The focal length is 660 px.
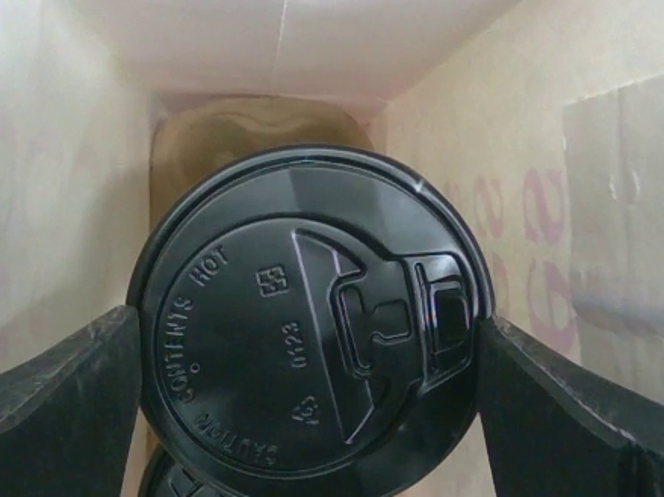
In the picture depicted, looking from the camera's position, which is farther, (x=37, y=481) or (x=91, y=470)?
(x=91, y=470)

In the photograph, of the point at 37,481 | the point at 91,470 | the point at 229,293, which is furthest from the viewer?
the point at 229,293

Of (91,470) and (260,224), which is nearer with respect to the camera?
(91,470)

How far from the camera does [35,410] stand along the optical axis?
0.293 ft

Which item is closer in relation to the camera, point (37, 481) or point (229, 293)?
point (37, 481)

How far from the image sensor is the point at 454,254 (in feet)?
0.48

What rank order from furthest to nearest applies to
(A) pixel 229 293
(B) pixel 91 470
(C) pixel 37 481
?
1. (A) pixel 229 293
2. (B) pixel 91 470
3. (C) pixel 37 481

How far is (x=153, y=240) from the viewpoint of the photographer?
146 mm

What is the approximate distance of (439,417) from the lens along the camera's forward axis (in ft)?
0.47

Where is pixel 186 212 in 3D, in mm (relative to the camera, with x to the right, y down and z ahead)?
(-32, -8, 145)

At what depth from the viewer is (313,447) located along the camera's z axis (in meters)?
0.15

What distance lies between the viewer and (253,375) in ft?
0.48

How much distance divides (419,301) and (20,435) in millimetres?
87

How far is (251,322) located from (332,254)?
2.3 cm

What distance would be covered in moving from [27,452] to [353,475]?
0.08 metres

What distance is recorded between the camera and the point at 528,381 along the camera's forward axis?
0.11 meters

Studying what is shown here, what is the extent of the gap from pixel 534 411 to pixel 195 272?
7.7 cm

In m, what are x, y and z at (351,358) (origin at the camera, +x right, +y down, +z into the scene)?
(0.004, 0.024, 0.146)

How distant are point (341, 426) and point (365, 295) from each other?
1.17 inches

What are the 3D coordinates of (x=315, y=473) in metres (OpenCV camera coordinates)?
(-0.004, 0.050, 0.146)

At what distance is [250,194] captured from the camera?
0.14 metres

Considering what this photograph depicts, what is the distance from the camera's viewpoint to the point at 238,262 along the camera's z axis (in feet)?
0.48
